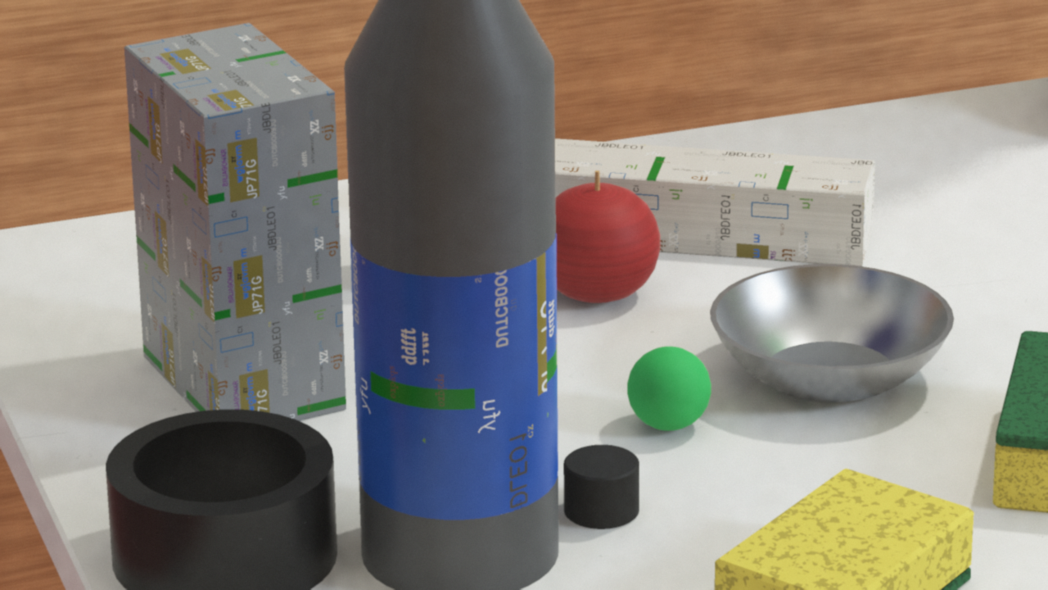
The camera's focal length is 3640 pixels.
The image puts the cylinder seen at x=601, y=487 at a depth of 1.63 metres.
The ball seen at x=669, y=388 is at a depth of 1.70 metres.
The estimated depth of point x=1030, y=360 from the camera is 1.70 metres.
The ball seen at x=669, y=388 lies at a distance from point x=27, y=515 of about 0.69 metres.
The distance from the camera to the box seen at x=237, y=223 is 1.68 metres.
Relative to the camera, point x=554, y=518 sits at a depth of 1.60 metres.
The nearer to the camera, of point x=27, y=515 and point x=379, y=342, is point x=379, y=342.
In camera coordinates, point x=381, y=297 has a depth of 1.53 metres.
